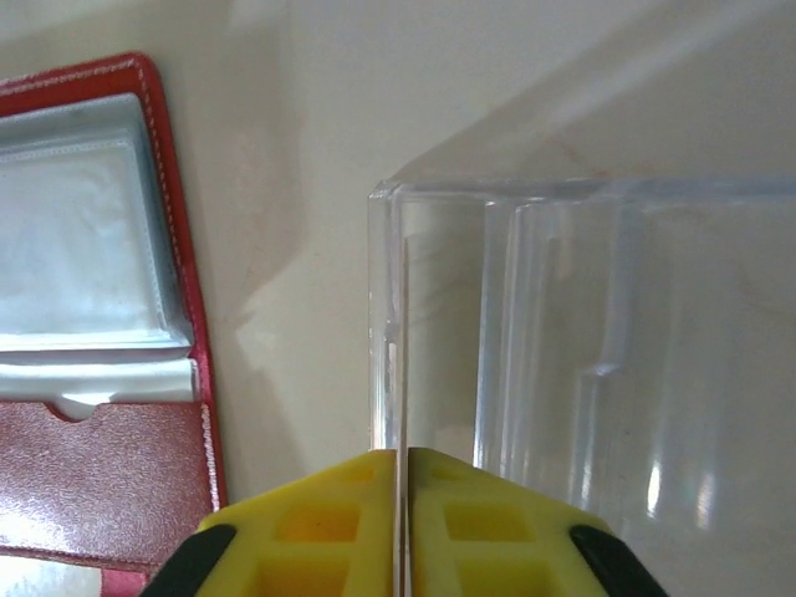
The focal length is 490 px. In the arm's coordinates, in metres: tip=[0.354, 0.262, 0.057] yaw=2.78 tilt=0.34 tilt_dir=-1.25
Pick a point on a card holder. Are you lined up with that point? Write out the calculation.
Card holder: pixel (112, 475)
Spot straight below the gripper: (433, 397)
Offset right in the image ≈ -0.109 m
Offset up in the image ≈ -0.040 m
Image right, in the arm's axes = (cos(yaw), sin(yaw)) = (cos(2.78), sin(2.78)) = (-0.935, 0.354)
Image up, in the arm's axes = (-sin(yaw), cos(yaw)) = (-0.354, -0.935)
Move = offset right * image right + offset up * image up = -0.109 * (-0.935, 0.354) + (-0.040) * (-0.354, -0.935) = (0.116, -0.001) m
Target = tip + move = (0.354, 0.262) + (0.116, -0.001) = (0.470, 0.261) m
Distance to move = sqrt(0.116^2 + (-0.001)^2) = 0.116 m
Lined up (within 0.02 m)? 0.116 >= 0.02, so no
